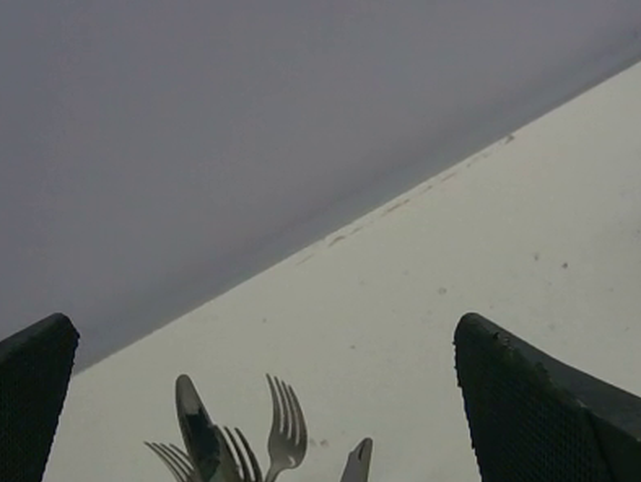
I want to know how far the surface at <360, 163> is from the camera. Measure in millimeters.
732
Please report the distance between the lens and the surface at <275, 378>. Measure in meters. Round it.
0.58
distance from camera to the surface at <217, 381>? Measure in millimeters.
599
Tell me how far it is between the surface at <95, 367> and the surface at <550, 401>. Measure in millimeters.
653
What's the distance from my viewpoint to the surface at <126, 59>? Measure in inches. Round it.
23
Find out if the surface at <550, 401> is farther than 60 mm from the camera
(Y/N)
Y
